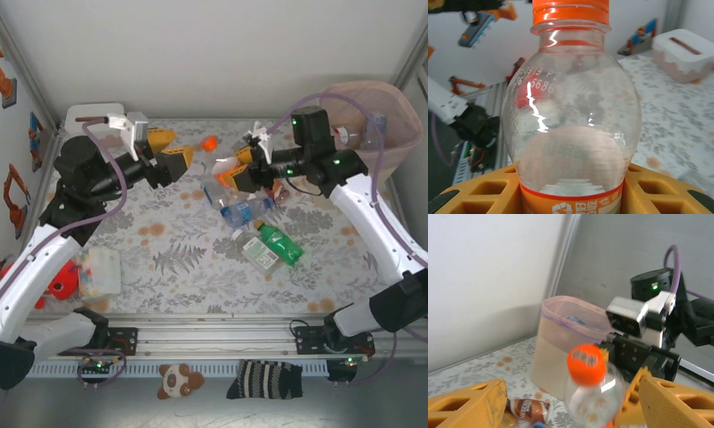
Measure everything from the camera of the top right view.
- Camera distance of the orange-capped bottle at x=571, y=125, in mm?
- Depth: 53 mm.
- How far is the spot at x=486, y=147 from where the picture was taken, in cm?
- I'd say 52.9 cm.
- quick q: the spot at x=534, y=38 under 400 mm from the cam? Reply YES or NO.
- NO
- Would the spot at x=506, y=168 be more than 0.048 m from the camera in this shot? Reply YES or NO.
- YES
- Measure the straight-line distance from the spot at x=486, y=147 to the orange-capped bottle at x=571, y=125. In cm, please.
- About 55.4 cm.
